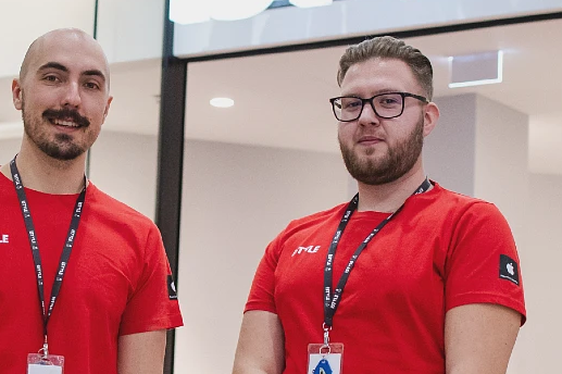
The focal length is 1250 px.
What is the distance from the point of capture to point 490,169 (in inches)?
277

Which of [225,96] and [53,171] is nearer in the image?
[53,171]

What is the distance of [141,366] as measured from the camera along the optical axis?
93.4 inches

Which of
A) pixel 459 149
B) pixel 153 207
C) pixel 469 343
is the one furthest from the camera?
pixel 459 149

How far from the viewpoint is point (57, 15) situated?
5.64m

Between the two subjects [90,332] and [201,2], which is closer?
[90,332]

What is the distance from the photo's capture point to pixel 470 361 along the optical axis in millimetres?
2092

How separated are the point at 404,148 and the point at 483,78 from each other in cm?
415

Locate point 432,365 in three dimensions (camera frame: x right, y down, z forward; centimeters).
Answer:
(26, 30, 214)

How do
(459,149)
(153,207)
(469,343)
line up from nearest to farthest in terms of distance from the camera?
1. (469,343)
2. (153,207)
3. (459,149)

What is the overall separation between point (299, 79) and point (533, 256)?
113 inches

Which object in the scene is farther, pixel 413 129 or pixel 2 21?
pixel 2 21

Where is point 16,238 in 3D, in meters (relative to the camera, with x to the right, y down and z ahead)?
(-0.49, 0.10, 2.30)

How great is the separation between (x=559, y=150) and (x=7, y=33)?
423 centimetres

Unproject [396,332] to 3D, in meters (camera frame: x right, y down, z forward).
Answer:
(0.20, 0.25, 2.15)

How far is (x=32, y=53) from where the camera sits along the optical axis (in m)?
2.44

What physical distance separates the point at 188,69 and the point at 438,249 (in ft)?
13.1

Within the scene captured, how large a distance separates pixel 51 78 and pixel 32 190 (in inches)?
8.6

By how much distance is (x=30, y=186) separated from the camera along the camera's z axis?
240cm

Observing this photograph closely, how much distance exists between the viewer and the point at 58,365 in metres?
2.24

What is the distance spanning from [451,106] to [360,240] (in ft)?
16.0

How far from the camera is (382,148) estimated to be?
7.42 feet

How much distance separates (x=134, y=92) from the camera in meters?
5.71
